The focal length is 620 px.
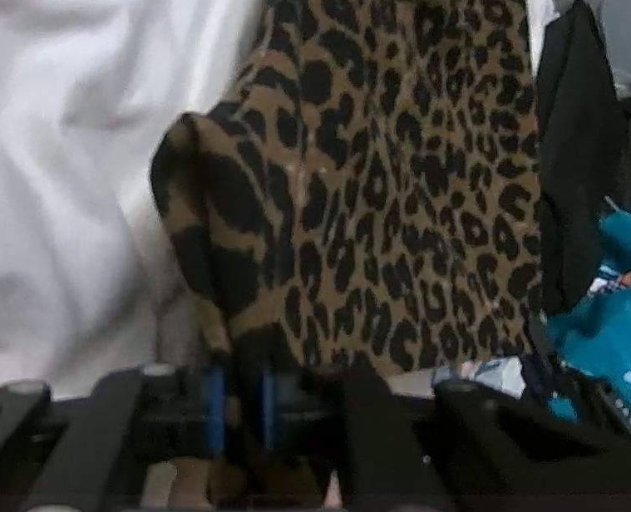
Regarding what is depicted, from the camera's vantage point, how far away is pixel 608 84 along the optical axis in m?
0.610

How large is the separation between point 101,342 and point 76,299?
0.060ft

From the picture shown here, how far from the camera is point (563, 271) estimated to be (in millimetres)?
566

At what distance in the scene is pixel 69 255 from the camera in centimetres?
17.8

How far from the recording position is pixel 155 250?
20.4 cm

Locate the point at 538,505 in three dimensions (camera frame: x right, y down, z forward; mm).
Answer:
(26, 29, 65)

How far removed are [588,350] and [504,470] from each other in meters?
0.583

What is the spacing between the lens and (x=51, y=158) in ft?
0.568

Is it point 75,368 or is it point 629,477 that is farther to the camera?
point 75,368

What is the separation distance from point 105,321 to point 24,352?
0.097ft

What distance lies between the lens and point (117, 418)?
0.086m

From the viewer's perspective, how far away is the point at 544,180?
505mm

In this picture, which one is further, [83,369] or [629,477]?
[83,369]

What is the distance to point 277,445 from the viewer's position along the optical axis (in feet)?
0.343

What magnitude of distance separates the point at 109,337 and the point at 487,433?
5.59 inches

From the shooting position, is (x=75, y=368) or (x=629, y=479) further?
(x=75, y=368)

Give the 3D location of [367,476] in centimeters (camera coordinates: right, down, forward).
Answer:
(0.7, 2.7, 7.3)

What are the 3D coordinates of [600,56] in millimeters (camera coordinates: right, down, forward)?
(322, -209, 605)

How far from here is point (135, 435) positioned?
3.43 inches

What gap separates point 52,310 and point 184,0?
0.406 feet

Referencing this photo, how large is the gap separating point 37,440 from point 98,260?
109 mm
